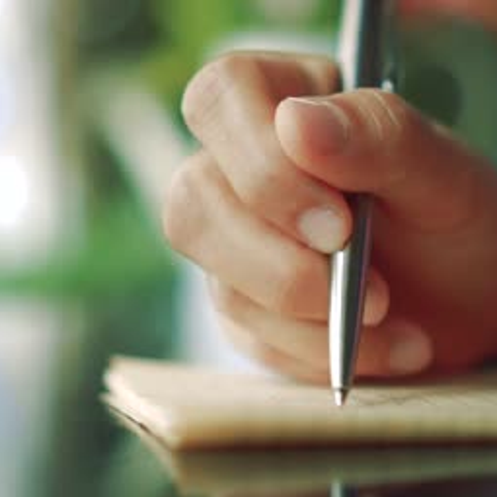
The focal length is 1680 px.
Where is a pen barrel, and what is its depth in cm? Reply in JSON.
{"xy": [349, 295], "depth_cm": 41.3}
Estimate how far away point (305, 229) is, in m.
0.41
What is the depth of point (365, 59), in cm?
44.9
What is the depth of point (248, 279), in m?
0.44
